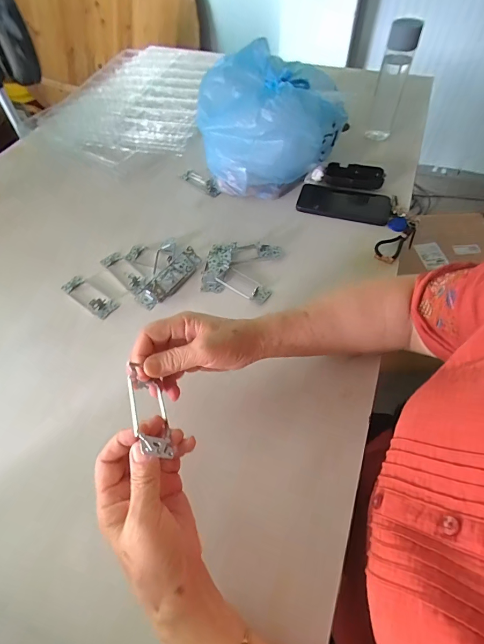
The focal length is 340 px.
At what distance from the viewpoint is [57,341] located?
50.4cm

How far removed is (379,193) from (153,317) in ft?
1.569

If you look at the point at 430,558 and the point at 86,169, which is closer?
the point at 430,558

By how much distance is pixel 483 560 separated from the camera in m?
0.209

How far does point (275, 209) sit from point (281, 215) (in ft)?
0.064

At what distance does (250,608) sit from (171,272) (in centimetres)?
43.2

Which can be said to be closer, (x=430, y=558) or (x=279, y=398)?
(x=430, y=558)

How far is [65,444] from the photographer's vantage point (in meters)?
0.439

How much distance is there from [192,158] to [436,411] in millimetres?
644

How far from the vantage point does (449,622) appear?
0.193m

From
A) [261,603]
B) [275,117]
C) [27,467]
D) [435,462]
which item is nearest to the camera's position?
[435,462]

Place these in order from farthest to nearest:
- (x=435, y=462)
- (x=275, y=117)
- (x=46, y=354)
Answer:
(x=275, y=117) → (x=46, y=354) → (x=435, y=462)

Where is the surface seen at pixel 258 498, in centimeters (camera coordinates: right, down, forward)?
(1.8, 19.4, 37.4)

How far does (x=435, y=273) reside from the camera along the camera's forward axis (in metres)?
0.385

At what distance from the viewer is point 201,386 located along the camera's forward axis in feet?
1.480

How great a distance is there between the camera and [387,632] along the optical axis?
0.722 feet

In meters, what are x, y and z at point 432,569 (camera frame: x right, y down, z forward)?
(0.122, 0.159, 0.218)

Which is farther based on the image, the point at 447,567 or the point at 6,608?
the point at 6,608

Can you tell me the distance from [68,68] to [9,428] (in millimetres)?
2125

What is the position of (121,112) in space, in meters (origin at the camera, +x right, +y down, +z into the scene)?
(-0.276, -0.481, 0.781)

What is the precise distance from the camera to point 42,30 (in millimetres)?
1657

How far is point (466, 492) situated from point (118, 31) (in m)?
2.237

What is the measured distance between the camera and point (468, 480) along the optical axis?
23.7 cm
